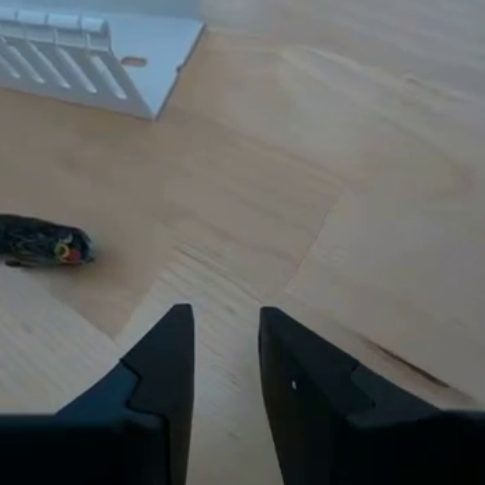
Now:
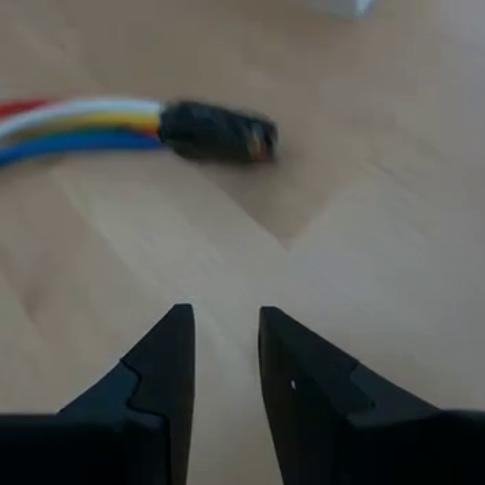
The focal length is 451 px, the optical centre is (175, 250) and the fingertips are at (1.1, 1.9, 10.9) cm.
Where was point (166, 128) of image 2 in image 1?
out of view
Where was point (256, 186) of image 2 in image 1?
[80, 286]
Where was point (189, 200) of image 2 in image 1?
[21, 307]
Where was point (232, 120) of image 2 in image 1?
[41, 229]
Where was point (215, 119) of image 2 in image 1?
[27, 229]
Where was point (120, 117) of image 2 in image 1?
out of view
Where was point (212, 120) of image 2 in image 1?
[24, 231]
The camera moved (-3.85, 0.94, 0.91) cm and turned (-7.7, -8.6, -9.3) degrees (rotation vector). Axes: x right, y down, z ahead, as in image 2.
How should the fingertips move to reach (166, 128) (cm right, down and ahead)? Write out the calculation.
In image 1: out of view, so can't triangulate
Estimated depth: about 16.4 cm
Right of the camera = (x - centre x) * depth / focal length = (166 - 175) * 16.4 / 451 = -0.3 cm
Down from the camera = (y - centre y) * depth / focal length = (128 - 250) * 16.4 / 451 = -4.4 cm
From the fingertips = (right, down, depth) - fingertips = (-0.3, -4.4, 16.4) - (1.1, 1.9, 10.9) = (-1.4, -6.3, 5.5) cm
Is that point where the fingertips would close? no
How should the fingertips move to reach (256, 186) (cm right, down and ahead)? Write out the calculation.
In image 1: (80, 286)
Lens distortion: small
Without the rotation = (80, 286) rotated by (7.7, 8.6, 9.3) degrees = (149, 215)
Shift in x = 149 - 256 = -107 px
Pixels from centre = 149 - 175 = -26 px
Depth = (focal length * move right - pixels from centre * move ahead) / shift = (451 * (-3.85) - (-26) * 0.91) / (-107) = (-1736.35 - (-23.66)) / (-107) = -1712.69 / (-107) = 16.0 cm
Right of the camera = (x - centre x) * depth / focal length = (256 - 175) * 16.0 / 451 = 2.9 cm
Down from the camera = (y - centre y) * depth / focal length = (186 - 250) * 16.0 / 451 = -2.3 cm
From the fingertips = (right, down, depth) - fingertips = (2.9, -2.3, 16.0) - (1.1, 1.9, 10.9) = (1.8, -4.2, 5.1) cm
Is that point where the fingertips would close? no
